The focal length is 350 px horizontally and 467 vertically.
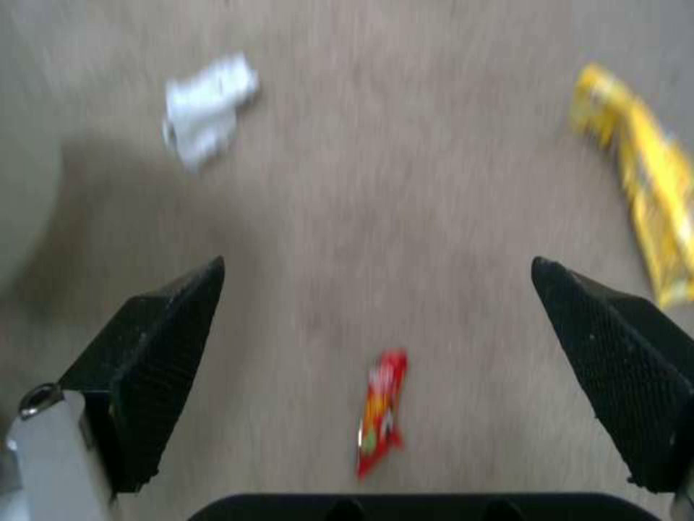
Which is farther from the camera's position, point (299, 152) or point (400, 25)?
point (400, 25)

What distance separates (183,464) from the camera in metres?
0.270

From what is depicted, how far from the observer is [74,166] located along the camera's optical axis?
0.388 metres

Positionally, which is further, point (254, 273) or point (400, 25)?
point (400, 25)

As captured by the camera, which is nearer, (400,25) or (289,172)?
(289,172)

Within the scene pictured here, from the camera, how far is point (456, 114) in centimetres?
40.4

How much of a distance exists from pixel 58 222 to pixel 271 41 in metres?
0.291

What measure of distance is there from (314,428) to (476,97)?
33.0 centimetres

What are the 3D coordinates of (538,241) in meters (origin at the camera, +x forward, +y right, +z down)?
(0.337, 0.184, -0.014)

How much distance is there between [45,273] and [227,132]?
0.205 meters

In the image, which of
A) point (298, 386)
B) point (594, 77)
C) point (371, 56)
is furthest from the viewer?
point (371, 56)

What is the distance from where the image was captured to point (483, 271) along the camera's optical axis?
1.069ft

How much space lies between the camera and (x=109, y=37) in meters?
0.475

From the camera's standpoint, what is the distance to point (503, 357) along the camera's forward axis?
29.4 cm

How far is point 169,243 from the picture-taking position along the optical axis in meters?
0.349

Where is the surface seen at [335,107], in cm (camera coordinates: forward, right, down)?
(41.4, -1.5, -13.5)

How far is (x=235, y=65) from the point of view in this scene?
43.9cm

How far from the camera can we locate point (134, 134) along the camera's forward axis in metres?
0.405

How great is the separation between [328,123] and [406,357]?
0.725ft

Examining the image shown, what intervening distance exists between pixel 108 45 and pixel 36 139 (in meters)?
0.134

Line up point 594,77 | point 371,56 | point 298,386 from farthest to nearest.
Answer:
point 371,56
point 594,77
point 298,386

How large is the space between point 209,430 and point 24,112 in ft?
1.282

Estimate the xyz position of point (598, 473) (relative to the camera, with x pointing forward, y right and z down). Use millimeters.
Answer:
(259, 187, 119)
